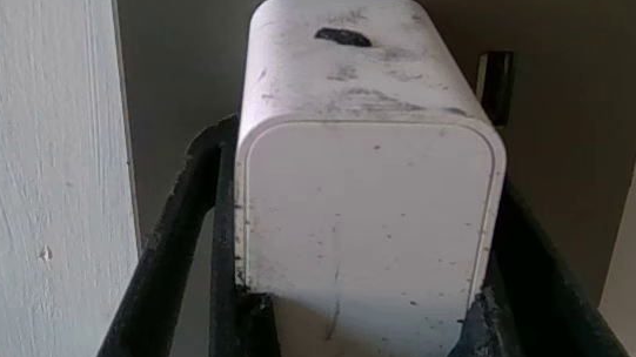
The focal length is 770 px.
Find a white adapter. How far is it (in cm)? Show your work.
Position in the image: (370, 150)
Endpoints: (236, 239), (490, 239)
Span in the image = 490 − 236 = 254 px
Actual span ≈ 2.9 cm
Depth = focal length × actual span ÷ span in the image = 770 × 2.9 ÷ 254 = 8.8 cm
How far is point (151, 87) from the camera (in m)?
0.123
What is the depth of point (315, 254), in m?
0.091
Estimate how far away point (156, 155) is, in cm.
12.9
